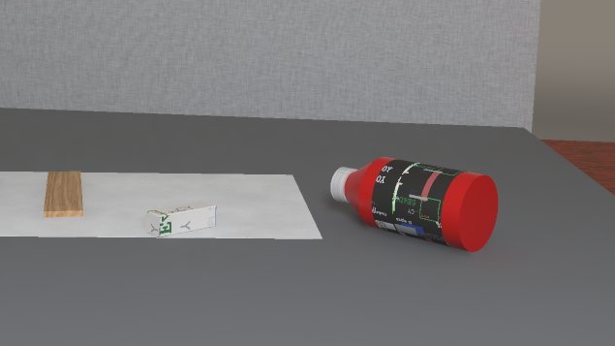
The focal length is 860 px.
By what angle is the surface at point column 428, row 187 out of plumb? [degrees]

~39 deg.

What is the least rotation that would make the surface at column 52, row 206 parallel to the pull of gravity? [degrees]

~89 deg.

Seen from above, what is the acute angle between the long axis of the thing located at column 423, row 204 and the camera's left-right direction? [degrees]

~40 deg.

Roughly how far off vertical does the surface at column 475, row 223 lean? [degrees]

~0 deg.

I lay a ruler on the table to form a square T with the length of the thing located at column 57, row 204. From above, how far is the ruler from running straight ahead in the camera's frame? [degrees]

~74 deg.

